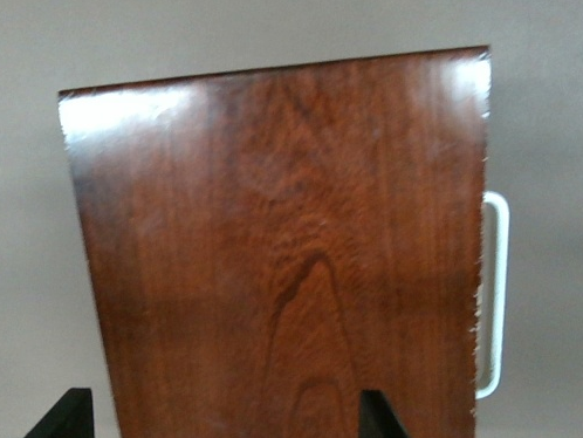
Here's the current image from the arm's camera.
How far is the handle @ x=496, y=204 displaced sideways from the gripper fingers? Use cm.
right by 18.6

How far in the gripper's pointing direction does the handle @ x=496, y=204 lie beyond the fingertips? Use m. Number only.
0.171

